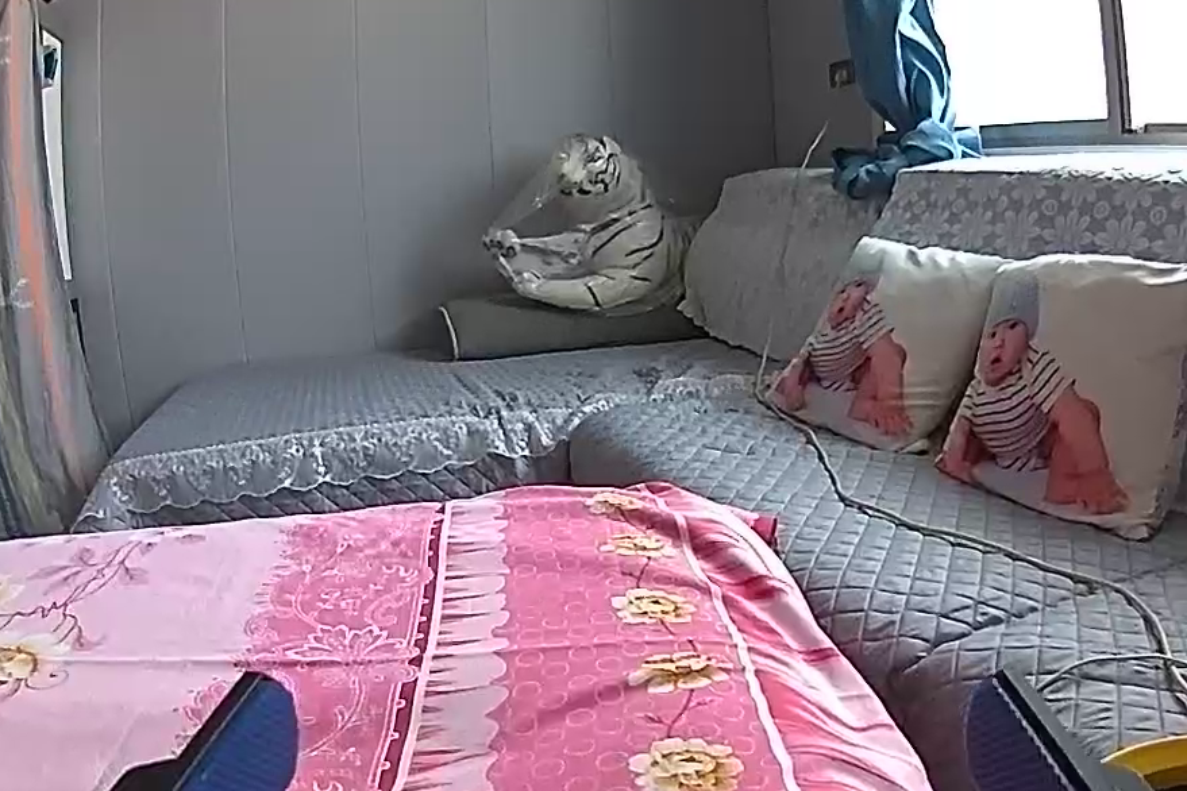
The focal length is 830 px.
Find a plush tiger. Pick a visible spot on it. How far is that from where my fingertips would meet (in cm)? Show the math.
Where the fingertips would meet: pixel (642, 669), depth: about 12.9 cm
Plush tiger: pixel (617, 254), depth: about 233.9 cm
Ahead = object depth - fingertip depth = 233.9 - 12.9 = 221.0 cm
Right of the fingertips: about -5.2 cm
Down from the fingertips: about -56.8 cm
Distance = sqrt(ahead^2 + right^2 + down^2) = sqrt(221.0^2 + (-5.2)^2 + (-56.8)^2) = 228.2 cm
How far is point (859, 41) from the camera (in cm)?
185.8
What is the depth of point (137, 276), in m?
2.113
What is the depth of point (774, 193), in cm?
217.1
